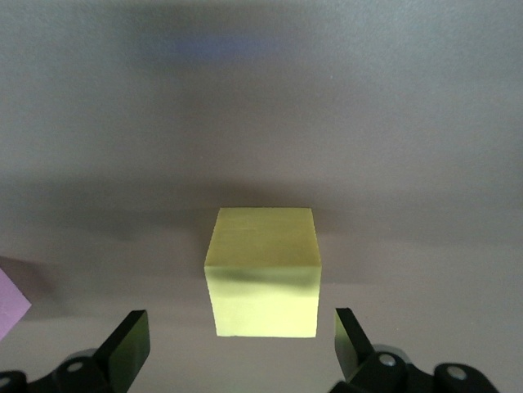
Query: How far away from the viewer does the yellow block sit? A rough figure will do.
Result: approximately 168 mm
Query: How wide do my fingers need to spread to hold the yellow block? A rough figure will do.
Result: approximately 63 mm
